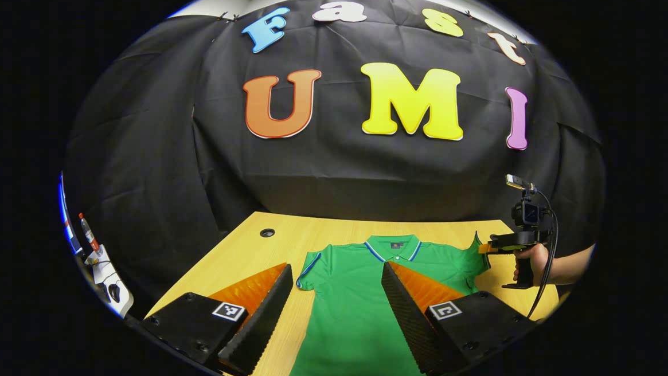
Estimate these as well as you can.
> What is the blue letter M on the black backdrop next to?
The large M is yellow, not blue, and it sits between an orange-brown U and a purple I.
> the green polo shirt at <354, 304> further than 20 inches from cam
no
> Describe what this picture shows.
A wide-angle view from a gripper shows a garment laid on a wooden table, with a hand-held device at the right and colorful letters on a black cloth backdrop.
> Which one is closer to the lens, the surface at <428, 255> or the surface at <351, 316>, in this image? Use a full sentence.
Between the surface at <428, 255> and the surface at <351, 316>, the one that comes first in depth is the surface at <351, 316>.
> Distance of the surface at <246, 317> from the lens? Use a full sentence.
The camera's distance to the surface at <246, 317> comes out to 2.4 inches.
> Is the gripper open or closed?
It is open.
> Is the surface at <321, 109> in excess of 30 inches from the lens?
no
